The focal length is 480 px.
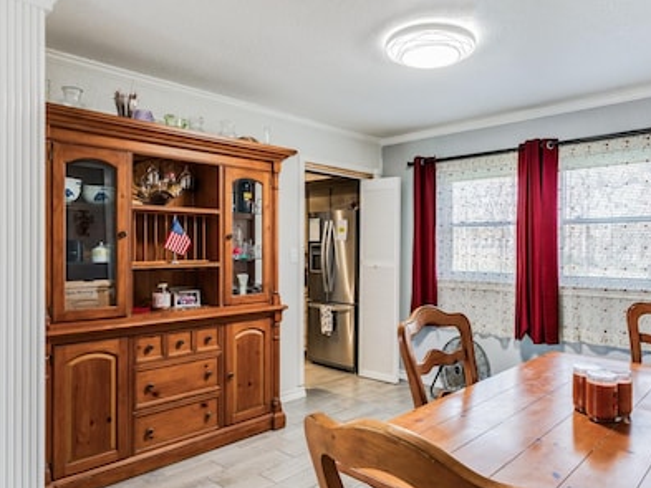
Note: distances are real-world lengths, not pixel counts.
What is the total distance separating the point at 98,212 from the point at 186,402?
1.29 m

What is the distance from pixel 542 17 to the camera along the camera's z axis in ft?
7.60

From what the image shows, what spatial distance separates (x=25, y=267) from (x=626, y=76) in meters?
3.66

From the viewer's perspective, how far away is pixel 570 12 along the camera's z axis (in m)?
2.26

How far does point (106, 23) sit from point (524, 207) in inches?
124

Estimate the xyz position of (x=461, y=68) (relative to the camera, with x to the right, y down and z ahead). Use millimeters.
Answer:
(890, -1139, 3051)

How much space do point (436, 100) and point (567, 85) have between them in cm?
96

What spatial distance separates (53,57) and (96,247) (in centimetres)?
118

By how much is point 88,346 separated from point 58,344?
151 millimetres

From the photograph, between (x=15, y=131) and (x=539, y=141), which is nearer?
(x=15, y=131)

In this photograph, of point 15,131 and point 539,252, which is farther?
point 539,252

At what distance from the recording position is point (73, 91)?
278 centimetres

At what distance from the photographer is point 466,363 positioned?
208 centimetres

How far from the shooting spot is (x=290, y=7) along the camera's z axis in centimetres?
235

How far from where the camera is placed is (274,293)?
3.64 meters

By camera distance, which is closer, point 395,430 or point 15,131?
point 395,430

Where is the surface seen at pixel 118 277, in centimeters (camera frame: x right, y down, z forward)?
(-119, 19, 292)

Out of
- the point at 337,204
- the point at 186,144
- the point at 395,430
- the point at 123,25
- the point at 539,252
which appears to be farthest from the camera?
the point at 337,204

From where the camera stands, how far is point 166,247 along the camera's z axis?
3313mm

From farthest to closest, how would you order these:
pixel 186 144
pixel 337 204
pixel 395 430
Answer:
pixel 337 204, pixel 186 144, pixel 395 430

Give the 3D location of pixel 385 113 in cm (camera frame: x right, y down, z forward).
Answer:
(53, -113, 412)

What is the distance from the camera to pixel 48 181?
2680 millimetres

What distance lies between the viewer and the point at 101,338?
281cm
